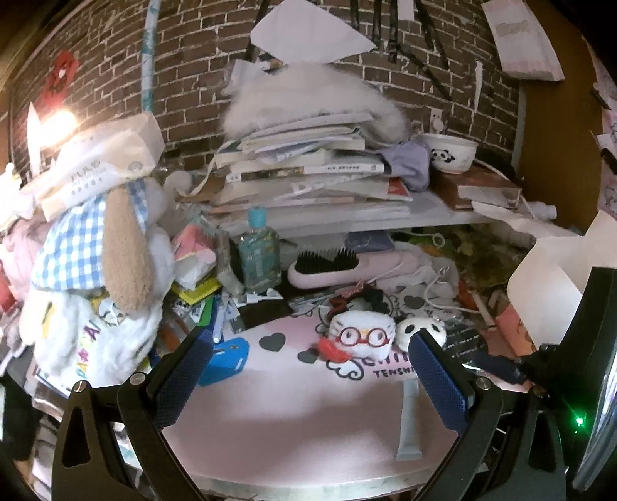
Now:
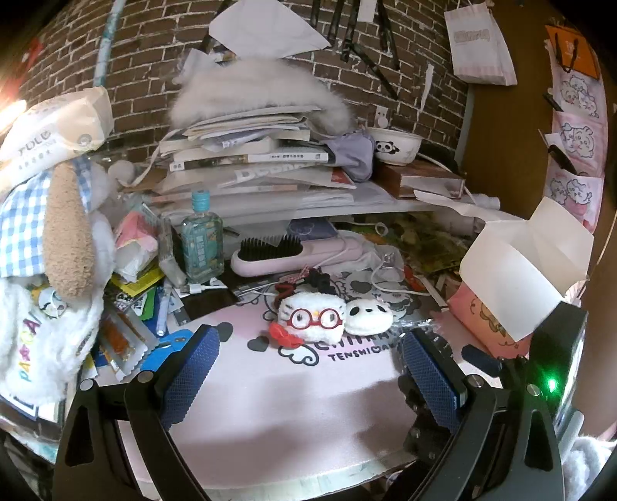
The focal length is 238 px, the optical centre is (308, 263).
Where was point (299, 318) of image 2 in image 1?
[348, 335]
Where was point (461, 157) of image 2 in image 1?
[518, 160]
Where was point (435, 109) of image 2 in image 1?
[489, 109]
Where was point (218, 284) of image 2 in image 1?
[274, 295]
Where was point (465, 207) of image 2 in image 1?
[518, 222]
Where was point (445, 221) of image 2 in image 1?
[502, 233]
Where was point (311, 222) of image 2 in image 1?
[368, 234]
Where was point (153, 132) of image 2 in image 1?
[208, 141]
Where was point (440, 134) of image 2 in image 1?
[496, 135]
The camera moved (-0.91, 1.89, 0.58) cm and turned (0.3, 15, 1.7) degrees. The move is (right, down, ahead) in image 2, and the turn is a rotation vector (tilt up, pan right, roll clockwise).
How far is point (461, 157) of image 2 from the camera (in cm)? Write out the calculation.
Match in image 1: (518, 160)
Lens distortion: too large to triangulate
Estimated depth ≈ 67.0 cm
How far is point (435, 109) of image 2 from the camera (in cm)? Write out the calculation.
Match in image 1: (489, 109)
Lens distortion: too large to triangulate
Estimated depth ≈ 59.4 cm
